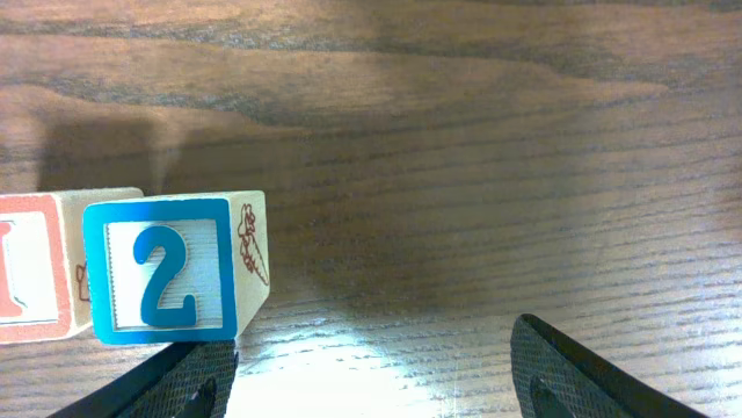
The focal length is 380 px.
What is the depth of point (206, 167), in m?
0.104
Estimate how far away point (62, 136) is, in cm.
10.2
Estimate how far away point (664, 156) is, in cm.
10.7
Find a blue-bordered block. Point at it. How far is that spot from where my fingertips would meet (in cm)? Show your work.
Where the fingertips would meet: at (366, 345), depth ≈ 9.5 cm
Blue-bordered block: at (176, 247), depth ≈ 7.3 cm
Forward = object depth - fingertip depth = 7.3 - 9.5 = -2.2 cm
Right of the fingertips ≈ -3.7 cm
Down from the fingertips ≈ -2.7 cm
Straight-line distance = √(forward² + right² + down²) = √((-2.2)² + (-3.7)² + (-2.7)²) = 5.1 cm
